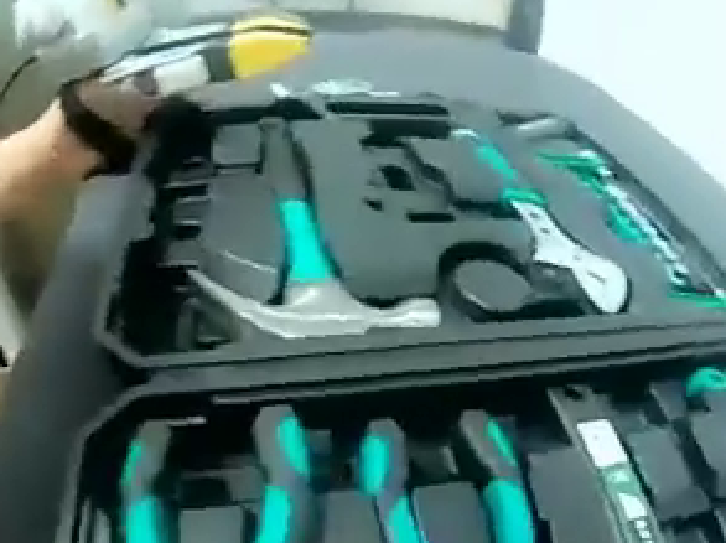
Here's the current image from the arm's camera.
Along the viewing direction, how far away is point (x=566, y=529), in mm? 150 mm
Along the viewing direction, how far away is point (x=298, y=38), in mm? 323 mm
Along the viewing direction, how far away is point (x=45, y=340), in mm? 230 mm
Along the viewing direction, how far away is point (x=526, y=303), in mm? 238 mm
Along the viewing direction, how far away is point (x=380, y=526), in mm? 147 mm
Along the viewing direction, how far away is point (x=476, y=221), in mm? 284 mm
